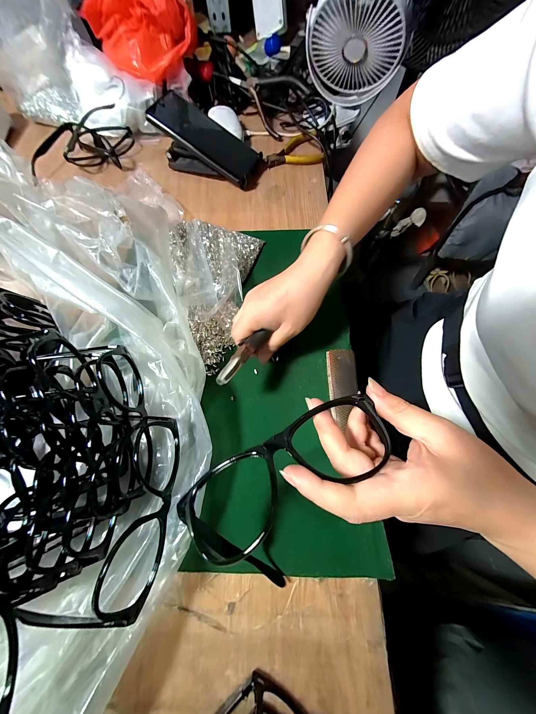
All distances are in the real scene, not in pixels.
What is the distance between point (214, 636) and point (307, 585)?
0.302 feet

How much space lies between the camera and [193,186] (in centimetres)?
41.0

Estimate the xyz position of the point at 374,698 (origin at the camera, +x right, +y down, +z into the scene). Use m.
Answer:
(0.086, 0.278, 0.197)

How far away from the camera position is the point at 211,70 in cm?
44.2

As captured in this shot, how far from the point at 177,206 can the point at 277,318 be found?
279 mm

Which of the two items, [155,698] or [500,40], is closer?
[500,40]

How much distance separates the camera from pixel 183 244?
31.7 cm

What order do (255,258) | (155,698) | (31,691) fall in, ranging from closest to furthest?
1. (31,691)
2. (155,698)
3. (255,258)

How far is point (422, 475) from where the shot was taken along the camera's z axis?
0.12 m

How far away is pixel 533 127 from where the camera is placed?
0.554 ft

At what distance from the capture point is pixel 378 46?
372 millimetres

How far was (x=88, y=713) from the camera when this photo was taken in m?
0.16

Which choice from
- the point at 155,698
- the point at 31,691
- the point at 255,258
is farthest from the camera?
the point at 255,258

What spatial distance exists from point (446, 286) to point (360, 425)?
4.380ft

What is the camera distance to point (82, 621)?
18.2 centimetres

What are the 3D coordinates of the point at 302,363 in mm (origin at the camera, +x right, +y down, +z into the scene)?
(43, 8, 296)

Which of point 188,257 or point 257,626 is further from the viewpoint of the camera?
point 188,257

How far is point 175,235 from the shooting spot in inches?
12.52

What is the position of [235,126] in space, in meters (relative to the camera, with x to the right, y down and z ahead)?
(-0.056, -0.392, 0.412)

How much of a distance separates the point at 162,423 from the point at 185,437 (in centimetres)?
3.7

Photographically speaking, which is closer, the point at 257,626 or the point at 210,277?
the point at 257,626

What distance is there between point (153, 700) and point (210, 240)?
1.508 ft

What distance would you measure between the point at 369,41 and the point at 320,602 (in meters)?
0.72
